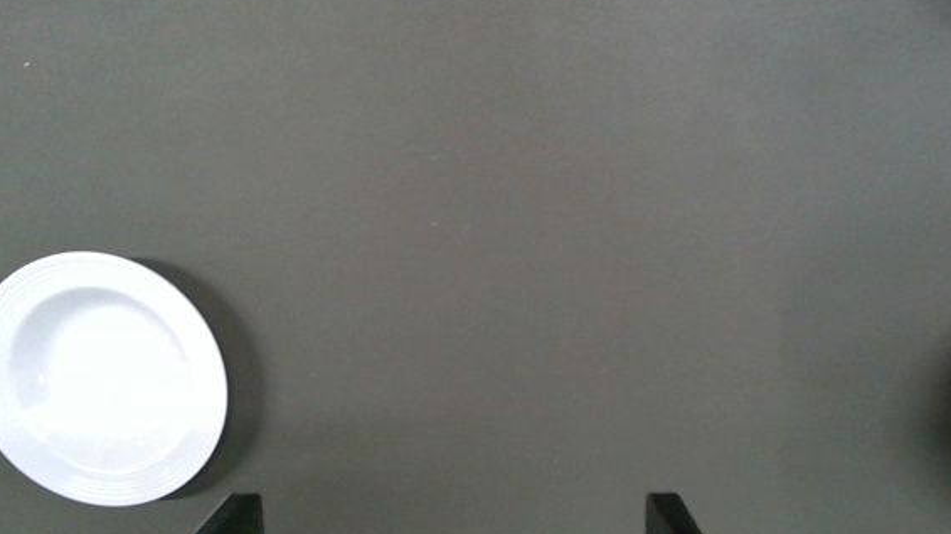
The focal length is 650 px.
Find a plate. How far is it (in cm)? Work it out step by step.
Location: (98, 376)
Endpoints: (1, 283), (194, 475)
Size in the image = sqrt((194 - 1)^2 + (475 - 283)^2) = 272 px
Real size: about 22.3 cm
Distance from the camera = focal length * real size / size in the image = 650 * 22.3 / 272 = 53.3 cm
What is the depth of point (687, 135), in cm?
51.3
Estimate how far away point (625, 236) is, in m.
0.53
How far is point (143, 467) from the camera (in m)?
0.56
